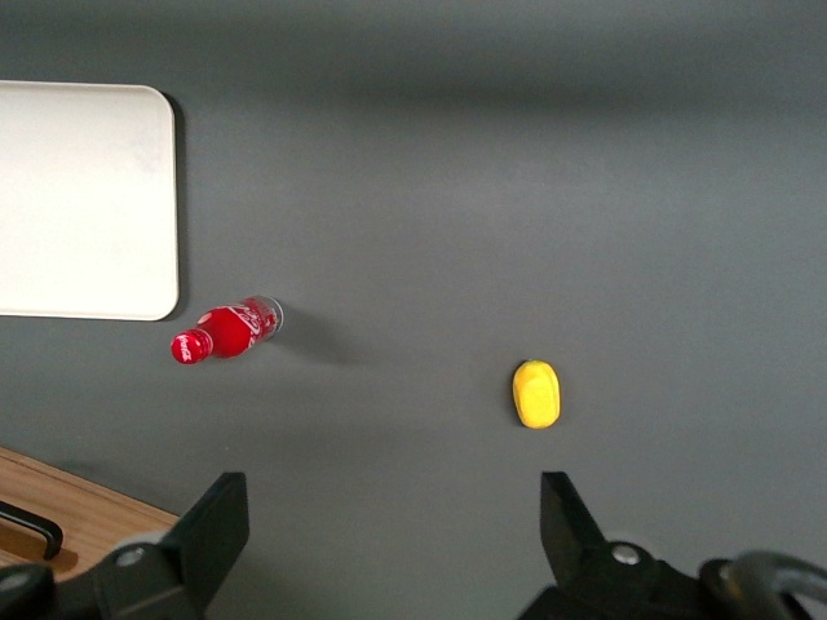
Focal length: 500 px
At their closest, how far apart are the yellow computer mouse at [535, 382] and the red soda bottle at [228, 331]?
27.2 centimetres

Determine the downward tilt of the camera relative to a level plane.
83°

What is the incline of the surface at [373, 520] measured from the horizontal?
0°

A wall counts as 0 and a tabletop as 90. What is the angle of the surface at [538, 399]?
87°

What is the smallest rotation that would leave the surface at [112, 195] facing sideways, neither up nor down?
90°

